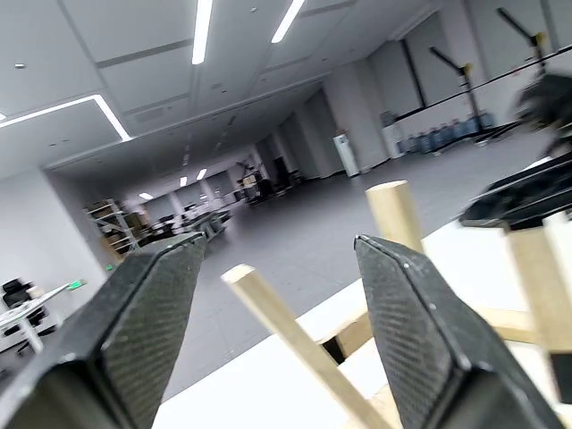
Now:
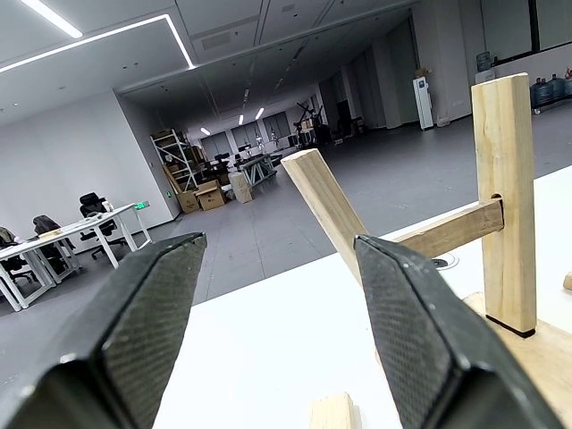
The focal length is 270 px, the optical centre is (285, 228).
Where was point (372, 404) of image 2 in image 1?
out of view
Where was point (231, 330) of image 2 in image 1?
out of view
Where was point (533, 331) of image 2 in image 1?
hidden
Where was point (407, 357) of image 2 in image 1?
on the gripper
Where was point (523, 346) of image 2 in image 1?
hidden
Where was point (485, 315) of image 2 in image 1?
hidden
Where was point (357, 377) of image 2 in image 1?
out of view
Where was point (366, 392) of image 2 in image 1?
out of view
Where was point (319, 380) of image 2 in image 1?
out of view
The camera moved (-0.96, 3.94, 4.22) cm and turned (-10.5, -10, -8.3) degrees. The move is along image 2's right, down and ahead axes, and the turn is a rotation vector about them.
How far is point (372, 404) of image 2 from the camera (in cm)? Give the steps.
Same point in image 1: out of view, so can't triangulate
Estimated depth ≈ 25.1 cm
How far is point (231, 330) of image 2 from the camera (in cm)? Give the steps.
Same point in image 1: out of view, so can't triangulate
Estimated depth ≈ 41.9 cm
